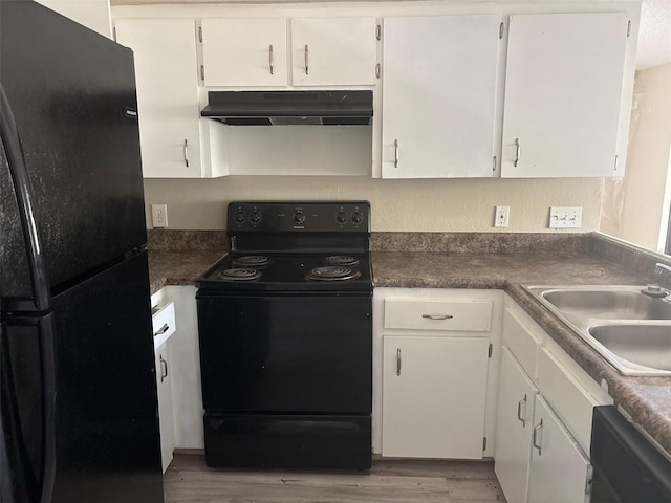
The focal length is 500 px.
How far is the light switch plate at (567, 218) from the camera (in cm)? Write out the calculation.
Endpoints: (548, 218), (581, 218)
Real size ≈ 16.8 cm
Apparent size = 581 - 548 = 33 px
Depth = focal length × real size / apparent size = 500 × 16.8 / 33 = 254.5 cm
